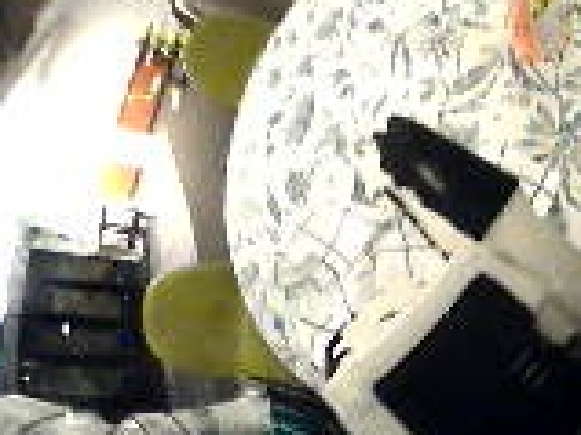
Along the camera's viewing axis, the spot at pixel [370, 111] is 40.4 cm out.
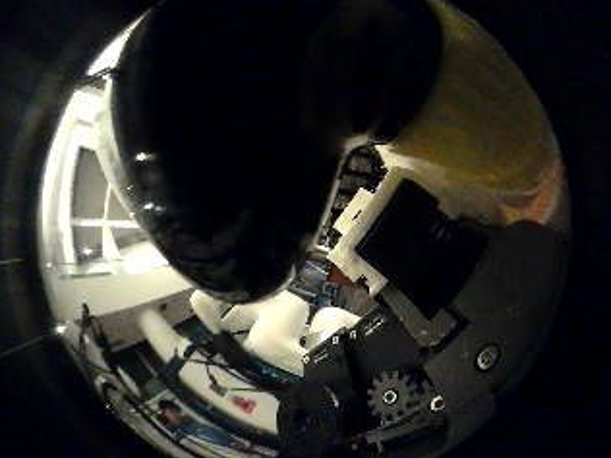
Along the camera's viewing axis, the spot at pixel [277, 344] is 22.2 cm out.
